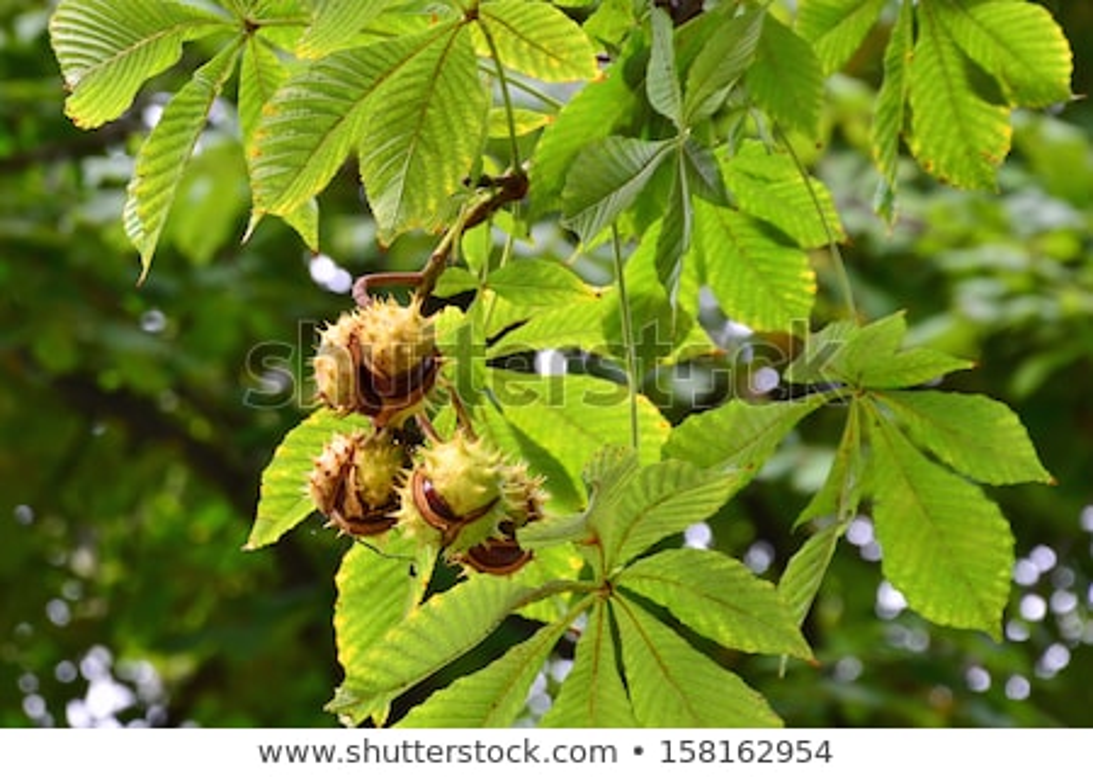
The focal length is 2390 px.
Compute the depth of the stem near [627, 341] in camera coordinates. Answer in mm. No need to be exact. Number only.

915

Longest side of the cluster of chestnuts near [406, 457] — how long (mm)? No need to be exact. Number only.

112

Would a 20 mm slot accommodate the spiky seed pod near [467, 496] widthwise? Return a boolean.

False

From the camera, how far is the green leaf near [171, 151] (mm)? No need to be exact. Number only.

949

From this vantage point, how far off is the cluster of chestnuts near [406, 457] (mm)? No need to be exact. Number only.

918

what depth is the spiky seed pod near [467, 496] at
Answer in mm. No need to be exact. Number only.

875

